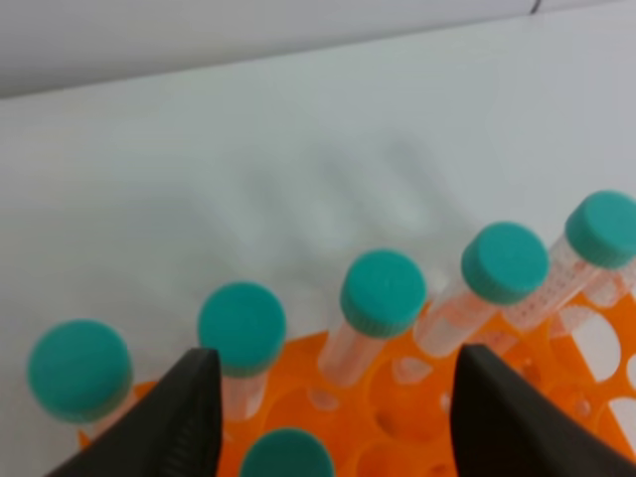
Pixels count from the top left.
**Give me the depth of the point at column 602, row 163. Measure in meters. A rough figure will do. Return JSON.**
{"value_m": 0.37}

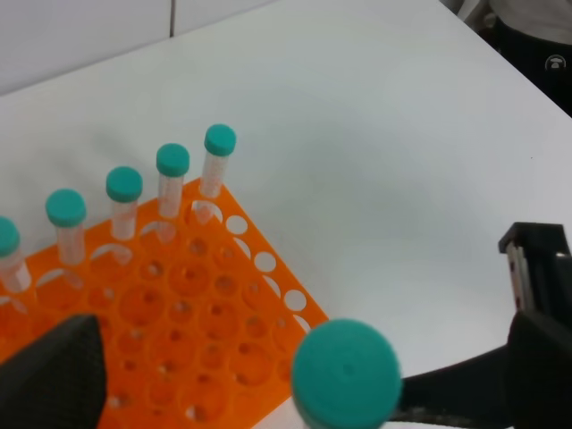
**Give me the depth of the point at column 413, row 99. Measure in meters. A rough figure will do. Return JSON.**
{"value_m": 0.54}

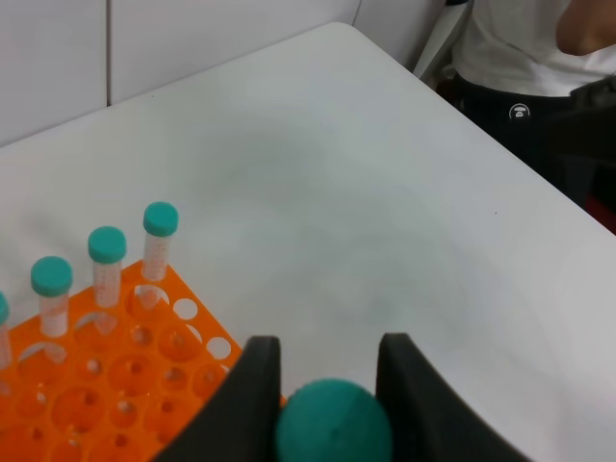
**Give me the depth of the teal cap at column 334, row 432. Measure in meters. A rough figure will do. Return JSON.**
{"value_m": 0.09}

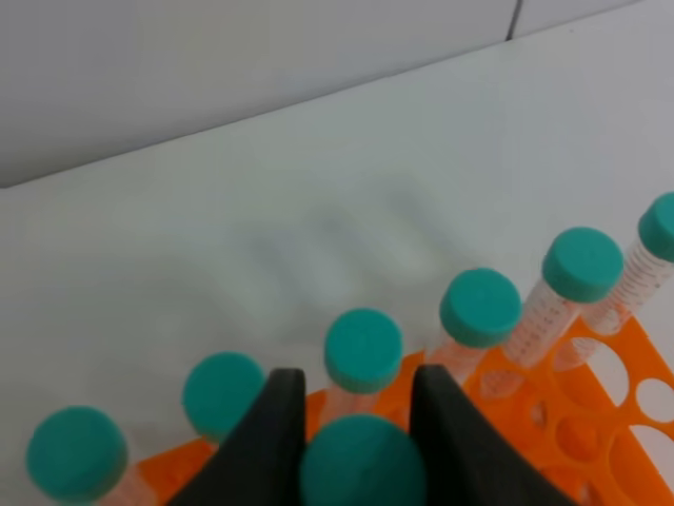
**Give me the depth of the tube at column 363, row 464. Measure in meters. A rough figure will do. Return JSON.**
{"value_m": 0.10}

